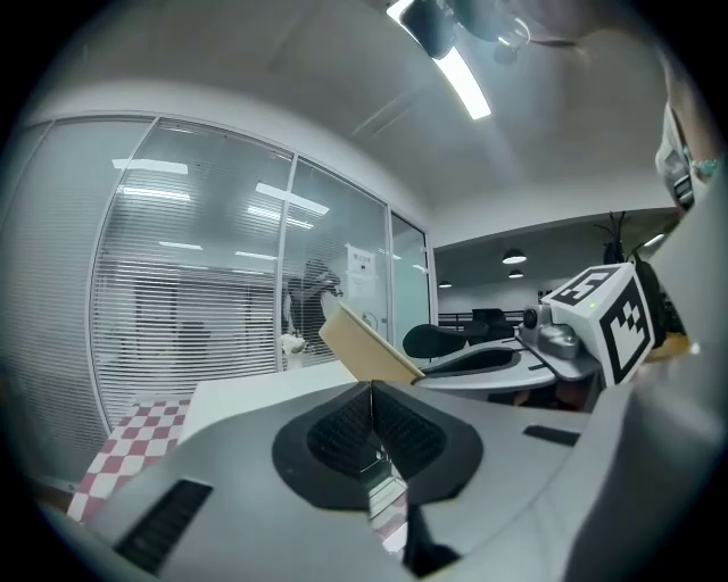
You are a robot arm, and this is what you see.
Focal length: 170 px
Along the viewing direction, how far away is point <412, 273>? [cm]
Looks like 203.3 cm.

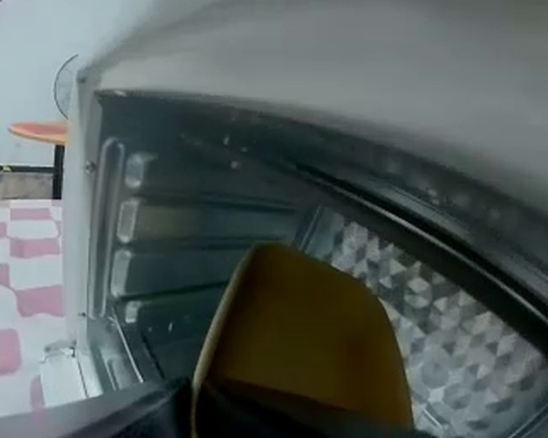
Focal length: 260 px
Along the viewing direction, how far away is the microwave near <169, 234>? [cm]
Looks like 18.5 cm.

